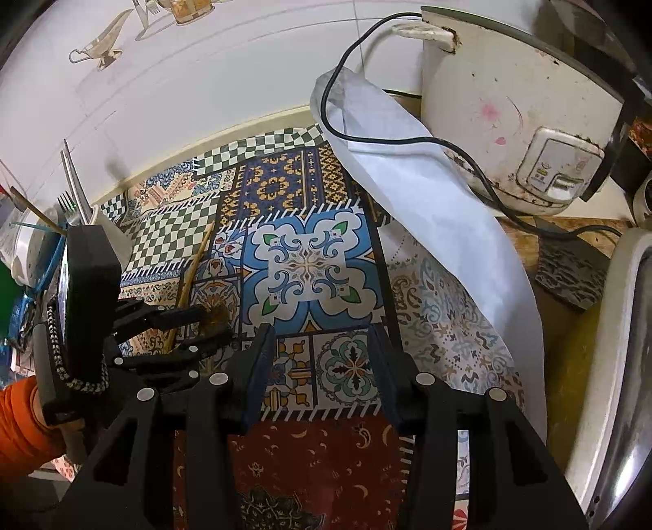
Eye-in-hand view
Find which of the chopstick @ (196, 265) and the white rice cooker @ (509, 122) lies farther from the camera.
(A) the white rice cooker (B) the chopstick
(B) the chopstick
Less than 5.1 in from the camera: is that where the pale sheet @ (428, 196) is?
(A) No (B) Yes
(A) No
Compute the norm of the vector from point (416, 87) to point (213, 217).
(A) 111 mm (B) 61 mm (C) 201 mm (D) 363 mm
(D) 363 mm
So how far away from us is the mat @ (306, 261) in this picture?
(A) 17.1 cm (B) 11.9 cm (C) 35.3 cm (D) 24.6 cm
(D) 24.6 cm
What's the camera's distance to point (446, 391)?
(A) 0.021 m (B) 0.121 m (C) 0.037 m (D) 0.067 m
(D) 0.067 m
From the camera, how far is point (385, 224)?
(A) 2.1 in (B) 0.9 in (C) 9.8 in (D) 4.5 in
(C) 9.8 in
